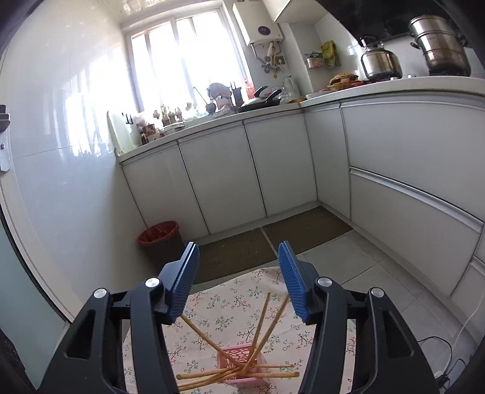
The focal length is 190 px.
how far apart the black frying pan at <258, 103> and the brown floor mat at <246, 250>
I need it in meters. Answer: Approx. 0.946 m.
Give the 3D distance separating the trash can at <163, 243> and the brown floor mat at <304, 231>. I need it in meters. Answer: Approx. 0.831 m.
